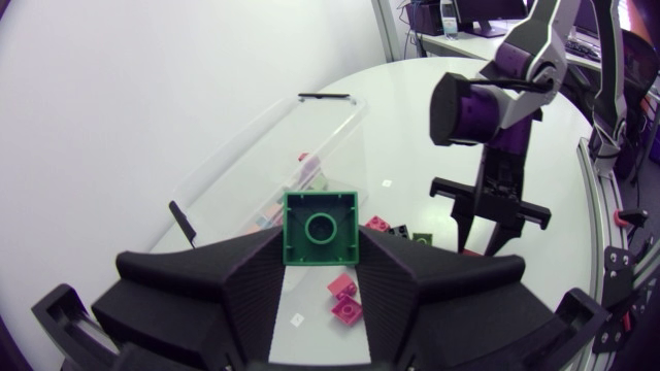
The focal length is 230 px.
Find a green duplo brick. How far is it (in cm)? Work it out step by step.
Location: (320, 211)
Edge pixels: (284, 228), (357, 228)
Apparent size = 357 - 284 = 73 px
Real size ≈ 3.1 cm
Depth = focal length × real size / apparent size = 230 × 3.1 / 73 = 9.8 cm
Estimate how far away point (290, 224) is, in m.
0.10
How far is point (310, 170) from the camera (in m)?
0.26
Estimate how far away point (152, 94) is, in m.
0.46
